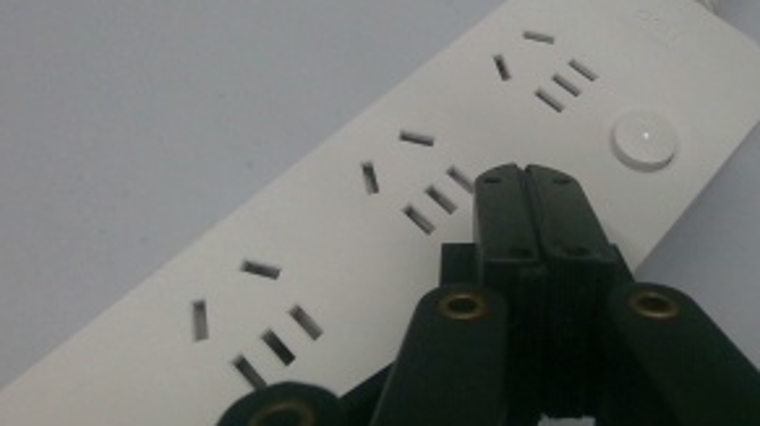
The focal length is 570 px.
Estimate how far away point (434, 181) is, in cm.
11.9
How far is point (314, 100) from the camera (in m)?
0.166
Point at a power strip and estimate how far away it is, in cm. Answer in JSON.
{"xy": [604, 84], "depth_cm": 13.4}
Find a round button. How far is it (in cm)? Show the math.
Location: (646, 142)
Edge pixels: (621, 117), (667, 163)
Span in pixels = √((667 - 621)² + (163 - 117)²) = 65 px
Physical span ≈ 1.4 cm
Distance from the camera = focal length · physical span / span in pixels = 570 · 1.4 / 65 = 12.3 cm
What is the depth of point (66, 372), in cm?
9.8
